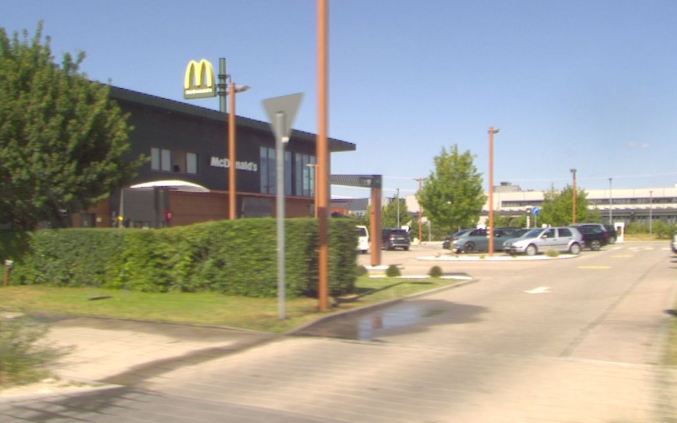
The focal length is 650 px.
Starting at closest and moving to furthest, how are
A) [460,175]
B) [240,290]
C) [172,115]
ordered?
[240,290] < [460,175] < [172,115]

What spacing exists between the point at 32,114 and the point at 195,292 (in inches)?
240

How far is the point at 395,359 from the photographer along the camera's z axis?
7.15 metres

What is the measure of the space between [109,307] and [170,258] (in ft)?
9.65

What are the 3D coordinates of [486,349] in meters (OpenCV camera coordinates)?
(1.76, 1.57, 7.68)

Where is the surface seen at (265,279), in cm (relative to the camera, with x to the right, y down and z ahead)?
(-145, 130, 1275)

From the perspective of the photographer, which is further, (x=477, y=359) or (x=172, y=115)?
(x=172, y=115)

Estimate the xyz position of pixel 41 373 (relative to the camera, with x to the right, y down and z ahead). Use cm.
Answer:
(-312, 164, 669)

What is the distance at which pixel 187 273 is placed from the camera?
14172 millimetres

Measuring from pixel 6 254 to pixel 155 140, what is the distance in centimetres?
2662

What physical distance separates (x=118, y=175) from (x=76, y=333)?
881 cm

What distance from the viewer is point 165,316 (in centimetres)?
1030

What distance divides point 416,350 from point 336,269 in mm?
5376

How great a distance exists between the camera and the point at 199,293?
45.2ft

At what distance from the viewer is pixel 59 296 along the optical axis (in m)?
13.3

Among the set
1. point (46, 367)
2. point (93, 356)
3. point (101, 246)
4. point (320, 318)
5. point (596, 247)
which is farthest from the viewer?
point (596, 247)

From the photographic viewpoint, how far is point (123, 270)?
49.0ft

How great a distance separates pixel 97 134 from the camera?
681 inches

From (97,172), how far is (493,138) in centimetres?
1925

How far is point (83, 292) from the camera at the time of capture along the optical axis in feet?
46.2

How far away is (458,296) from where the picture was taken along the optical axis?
44.2 feet

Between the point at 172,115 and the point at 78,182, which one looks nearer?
the point at 78,182
